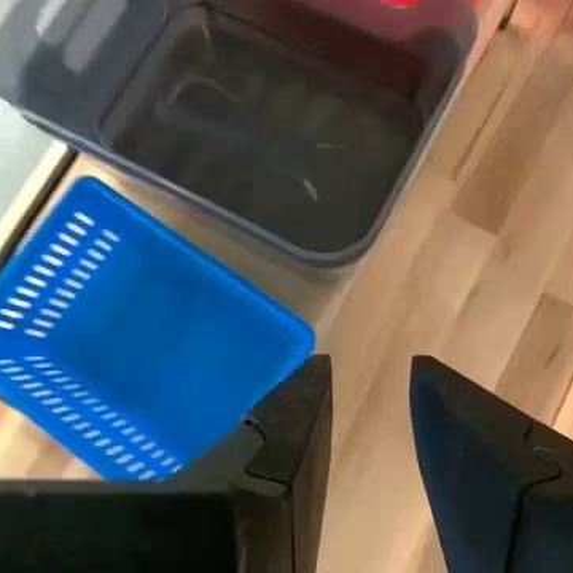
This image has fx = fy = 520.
Q: Side offset from my fingertips to the blue basket seen at 123,344? Answer in centimetres.
A: left by 14.0
Q: Compute the distance along the gripper's forward axis from the finger tips to the blue basket seen at 123,344. Answer in centimetres. Digits only.
A: 18.9
